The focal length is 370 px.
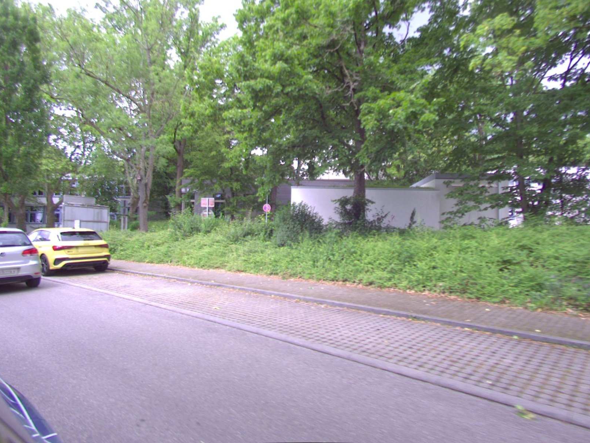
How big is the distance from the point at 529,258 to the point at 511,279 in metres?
0.93

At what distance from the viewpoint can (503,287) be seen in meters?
6.53

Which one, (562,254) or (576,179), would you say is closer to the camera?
(562,254)

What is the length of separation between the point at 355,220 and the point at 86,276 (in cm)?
883

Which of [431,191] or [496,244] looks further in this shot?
[431,191]

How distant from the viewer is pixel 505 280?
6661 millimetres

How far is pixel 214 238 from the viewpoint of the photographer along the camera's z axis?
13.9 metres

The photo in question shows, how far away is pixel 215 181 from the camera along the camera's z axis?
1336 inches

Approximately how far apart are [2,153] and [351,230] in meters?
14.0

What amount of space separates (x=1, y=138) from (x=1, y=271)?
9.92 meters

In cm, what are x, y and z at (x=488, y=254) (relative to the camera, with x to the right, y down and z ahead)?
(400, 66, 742)

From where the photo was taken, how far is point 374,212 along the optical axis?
15860mm

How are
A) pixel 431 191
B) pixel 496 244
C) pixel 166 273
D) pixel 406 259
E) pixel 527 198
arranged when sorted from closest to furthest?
pixel 496 244, pixel 406 259, pixel 166 273, pixel 527 198, pixel 431 191

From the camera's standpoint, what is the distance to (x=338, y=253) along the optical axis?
9525 mm

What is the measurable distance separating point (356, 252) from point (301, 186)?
7077 mm

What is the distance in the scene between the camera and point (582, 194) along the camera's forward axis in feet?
34.1

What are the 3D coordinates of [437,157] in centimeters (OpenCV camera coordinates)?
(1132, -490, 2865)

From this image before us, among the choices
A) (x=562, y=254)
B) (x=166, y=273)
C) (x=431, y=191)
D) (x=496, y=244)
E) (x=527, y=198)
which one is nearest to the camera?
(x=562, y=254)

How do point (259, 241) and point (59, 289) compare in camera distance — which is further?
point (259, 241)

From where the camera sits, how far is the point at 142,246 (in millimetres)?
15719

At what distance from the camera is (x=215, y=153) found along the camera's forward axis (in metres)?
28.9

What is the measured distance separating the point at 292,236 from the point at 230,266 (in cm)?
218

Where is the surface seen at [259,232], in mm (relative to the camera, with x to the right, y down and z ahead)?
(-1310, 400, 13796)
